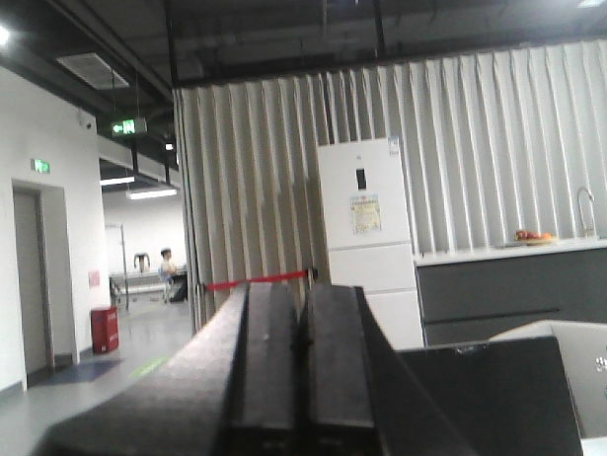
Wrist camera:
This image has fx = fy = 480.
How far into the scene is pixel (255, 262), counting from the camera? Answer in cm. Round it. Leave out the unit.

415

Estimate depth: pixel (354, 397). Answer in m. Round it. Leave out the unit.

0.08

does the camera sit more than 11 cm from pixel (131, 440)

No.

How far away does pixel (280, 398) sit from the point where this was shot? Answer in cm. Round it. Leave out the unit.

8

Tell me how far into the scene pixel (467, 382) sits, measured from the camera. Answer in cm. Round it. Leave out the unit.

84

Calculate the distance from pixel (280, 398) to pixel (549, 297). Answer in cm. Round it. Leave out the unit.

386

